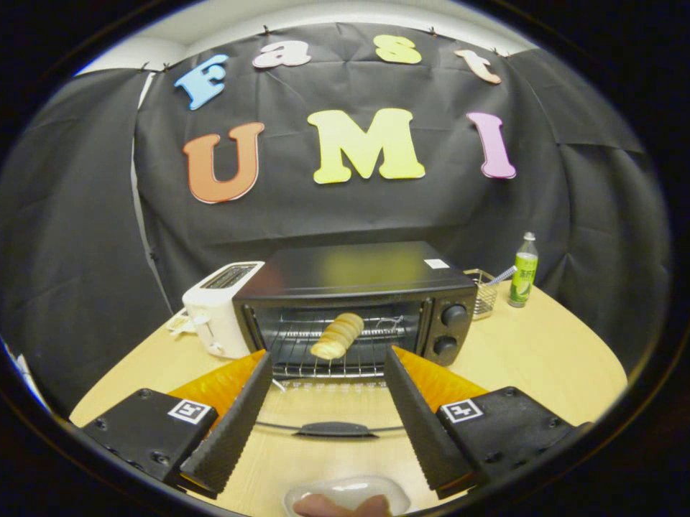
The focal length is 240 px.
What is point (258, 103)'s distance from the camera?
605 mm

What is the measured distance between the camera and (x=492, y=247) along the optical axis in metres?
0.715

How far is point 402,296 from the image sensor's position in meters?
0.271

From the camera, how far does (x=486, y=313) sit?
0.447 m

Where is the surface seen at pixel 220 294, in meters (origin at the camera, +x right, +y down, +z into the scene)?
(-0.206, 0.068, 0.348)

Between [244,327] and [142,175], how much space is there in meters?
0.875

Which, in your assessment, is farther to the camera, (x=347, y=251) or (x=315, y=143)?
(x=315, y=143)

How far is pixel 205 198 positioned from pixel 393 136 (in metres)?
0.654

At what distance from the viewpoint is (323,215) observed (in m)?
0.686

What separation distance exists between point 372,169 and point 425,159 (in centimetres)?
17.8

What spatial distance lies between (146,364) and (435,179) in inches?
38.47

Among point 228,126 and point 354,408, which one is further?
point 228,126

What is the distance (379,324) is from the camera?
435 mm

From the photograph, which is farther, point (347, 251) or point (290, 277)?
point (347, 251)

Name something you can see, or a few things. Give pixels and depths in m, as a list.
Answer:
- door handle (335, 429): 0.233 m
- rack (305, 370): 0.339 m

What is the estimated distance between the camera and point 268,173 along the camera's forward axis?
0.661 m

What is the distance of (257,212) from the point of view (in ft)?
2.239

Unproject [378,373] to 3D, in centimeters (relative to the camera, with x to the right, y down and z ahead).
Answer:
(5.5, 20.2, 32.2)
